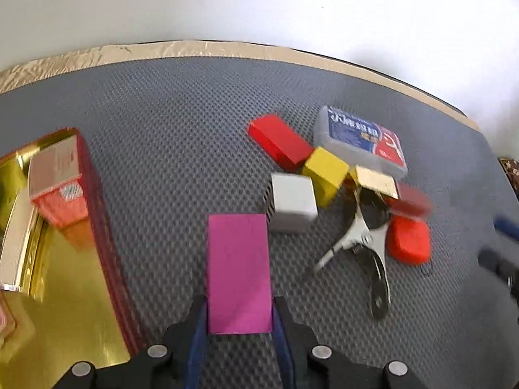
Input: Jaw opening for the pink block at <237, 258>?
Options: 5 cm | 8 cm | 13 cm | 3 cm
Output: 3 cm
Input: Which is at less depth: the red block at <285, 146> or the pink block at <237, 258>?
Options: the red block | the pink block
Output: the pink block
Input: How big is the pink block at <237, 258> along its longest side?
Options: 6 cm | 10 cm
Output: 6 cm
